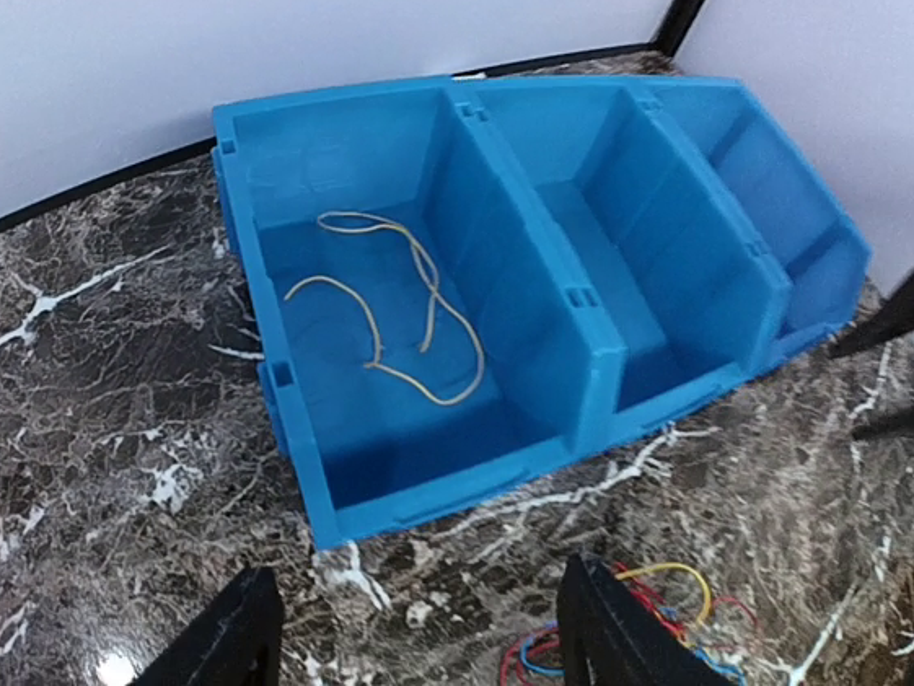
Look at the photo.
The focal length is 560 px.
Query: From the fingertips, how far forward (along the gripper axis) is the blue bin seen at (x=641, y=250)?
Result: About 0.329 m
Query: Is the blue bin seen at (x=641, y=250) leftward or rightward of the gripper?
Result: Right
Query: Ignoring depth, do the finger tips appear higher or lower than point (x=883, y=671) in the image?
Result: Higher
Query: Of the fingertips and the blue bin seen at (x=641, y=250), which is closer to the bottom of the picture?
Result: The fingertips
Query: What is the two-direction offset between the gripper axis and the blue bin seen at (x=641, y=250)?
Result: 0.177 m to the right, 0.046 m down
